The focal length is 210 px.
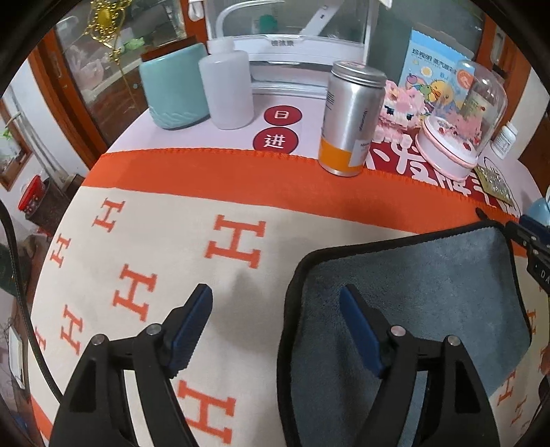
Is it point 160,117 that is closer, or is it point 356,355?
point 356,355

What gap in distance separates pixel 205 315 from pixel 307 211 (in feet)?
0.42

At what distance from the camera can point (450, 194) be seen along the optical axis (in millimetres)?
201

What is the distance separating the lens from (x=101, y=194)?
21.8 centimetres

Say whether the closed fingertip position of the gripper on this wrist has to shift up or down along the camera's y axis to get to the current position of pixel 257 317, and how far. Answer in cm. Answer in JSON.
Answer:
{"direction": "down", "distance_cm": 2.8}

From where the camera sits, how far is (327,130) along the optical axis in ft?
0.59

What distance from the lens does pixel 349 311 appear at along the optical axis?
97 mm

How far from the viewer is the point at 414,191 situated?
7.97 inches

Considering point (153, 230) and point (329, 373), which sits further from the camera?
point (153, 230)

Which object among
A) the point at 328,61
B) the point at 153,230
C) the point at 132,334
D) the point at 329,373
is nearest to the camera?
the point at 329,373

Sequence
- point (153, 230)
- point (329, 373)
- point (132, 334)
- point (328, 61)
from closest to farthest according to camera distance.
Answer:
1. point (329, 373)
2. point (132, 334)
3. point (153, 230)
4. point (328, 61)

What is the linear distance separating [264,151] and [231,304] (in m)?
0.17

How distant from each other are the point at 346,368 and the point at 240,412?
0.08 metres

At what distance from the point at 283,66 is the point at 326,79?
0.07 m

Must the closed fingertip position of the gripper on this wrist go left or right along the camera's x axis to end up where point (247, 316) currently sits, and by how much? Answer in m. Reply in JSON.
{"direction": "left", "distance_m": 0.019}

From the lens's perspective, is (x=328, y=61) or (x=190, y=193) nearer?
(x=190, y=193)

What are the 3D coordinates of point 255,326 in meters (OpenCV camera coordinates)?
(-0.013, 0.069, 0.144)

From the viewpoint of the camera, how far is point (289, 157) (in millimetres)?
226

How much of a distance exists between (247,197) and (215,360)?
0.15 meters

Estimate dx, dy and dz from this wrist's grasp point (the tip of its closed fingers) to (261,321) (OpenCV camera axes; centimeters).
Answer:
(-0.9, 3.0, 1.6)

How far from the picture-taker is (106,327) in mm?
138

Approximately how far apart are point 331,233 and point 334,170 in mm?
72

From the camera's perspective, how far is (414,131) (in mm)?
243

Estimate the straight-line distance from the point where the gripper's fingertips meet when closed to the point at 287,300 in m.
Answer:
0.02

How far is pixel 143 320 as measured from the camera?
14.5cm

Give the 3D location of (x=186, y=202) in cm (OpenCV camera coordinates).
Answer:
(-8.9, -3.1, 20.1)

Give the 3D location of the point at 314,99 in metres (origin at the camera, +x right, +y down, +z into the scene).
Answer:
(0.069, -0.230, 0.307)
